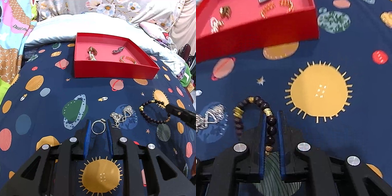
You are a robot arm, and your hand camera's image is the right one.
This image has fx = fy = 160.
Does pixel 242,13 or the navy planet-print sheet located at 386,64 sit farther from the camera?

Pixel 242,13

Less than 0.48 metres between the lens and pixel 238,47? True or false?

True

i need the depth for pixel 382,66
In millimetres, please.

165 millimetres

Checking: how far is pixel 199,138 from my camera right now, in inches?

7 inches

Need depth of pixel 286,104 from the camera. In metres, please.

0.17 metres

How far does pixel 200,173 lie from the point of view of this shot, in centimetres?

6 centimetres

